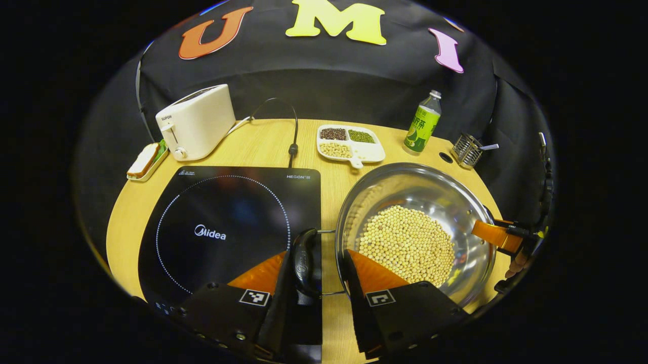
**Question:** distance camera the black induction cooktop @ (228, 227)
(Unit: millimeters)
**Answer:** Approximately 160 millimeters

**Question:** So how far is the big shiny pot @ (416, 229) from the spot at pixel (373, 72) in millimeters?
**Answer:** Approximately 553 millimeters

**Question:** What's the range from the camera to the big shiny pot @ (416, 229) in millimeters?
**Answer:** Approximately 201 millimeters

